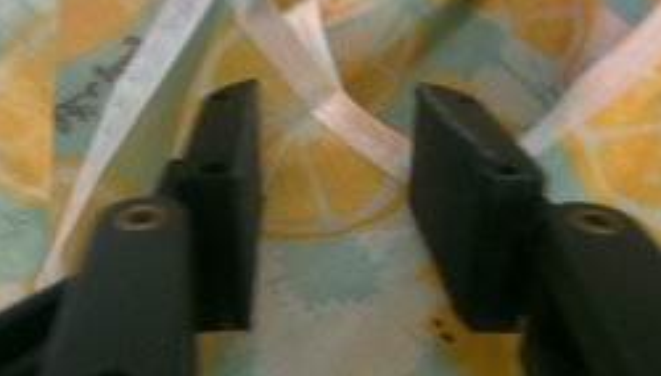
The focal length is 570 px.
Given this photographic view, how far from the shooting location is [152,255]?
0.067 meters

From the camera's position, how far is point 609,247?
71mm

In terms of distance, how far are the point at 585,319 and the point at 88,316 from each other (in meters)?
0.052

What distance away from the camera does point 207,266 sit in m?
0.081

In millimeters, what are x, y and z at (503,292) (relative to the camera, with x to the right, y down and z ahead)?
(24, 15, 84)

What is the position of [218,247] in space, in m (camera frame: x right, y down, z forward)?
(-0.016, 0.008, 0.081)

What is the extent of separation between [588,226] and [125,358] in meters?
0.058

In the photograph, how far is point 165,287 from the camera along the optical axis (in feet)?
0.205

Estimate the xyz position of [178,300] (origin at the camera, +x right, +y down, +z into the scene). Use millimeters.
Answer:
(-16, 12, 61)

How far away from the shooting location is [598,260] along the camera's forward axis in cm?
6.9

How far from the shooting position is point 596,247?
7.1 centimetres

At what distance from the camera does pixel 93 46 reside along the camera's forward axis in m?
0.121

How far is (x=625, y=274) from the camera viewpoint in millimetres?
67

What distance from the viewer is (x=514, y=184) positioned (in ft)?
0.261
